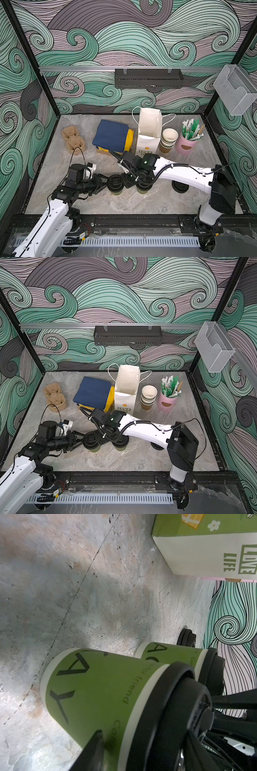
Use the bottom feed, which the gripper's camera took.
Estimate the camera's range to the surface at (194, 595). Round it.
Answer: About 19 inches
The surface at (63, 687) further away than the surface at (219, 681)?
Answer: No
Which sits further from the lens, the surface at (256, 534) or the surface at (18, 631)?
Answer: The surface at (256, 534)
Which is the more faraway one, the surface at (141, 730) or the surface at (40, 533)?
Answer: The surface at (40, 533)
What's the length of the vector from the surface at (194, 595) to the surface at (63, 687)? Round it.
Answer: About 18 inches
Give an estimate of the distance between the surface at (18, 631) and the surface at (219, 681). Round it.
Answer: About 8 inches
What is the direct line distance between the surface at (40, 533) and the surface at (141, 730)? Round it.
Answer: About 5 inches
